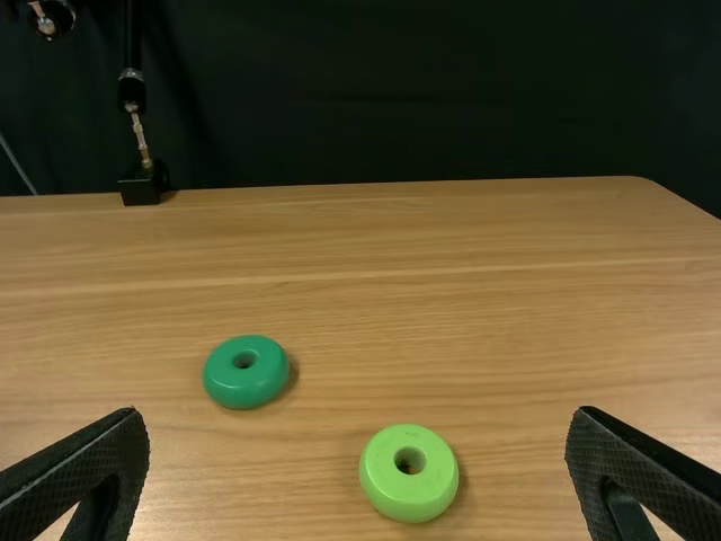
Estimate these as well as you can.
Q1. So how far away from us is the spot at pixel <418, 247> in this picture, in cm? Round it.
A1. 46cm

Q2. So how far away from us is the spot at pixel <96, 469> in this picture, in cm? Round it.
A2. 8cm

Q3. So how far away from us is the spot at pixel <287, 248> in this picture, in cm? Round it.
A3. 47cm

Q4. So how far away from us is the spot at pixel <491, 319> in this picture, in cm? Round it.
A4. 36cm

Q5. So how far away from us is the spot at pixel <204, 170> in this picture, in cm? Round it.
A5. 70cm

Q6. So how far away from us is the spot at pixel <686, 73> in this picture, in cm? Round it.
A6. 62cm

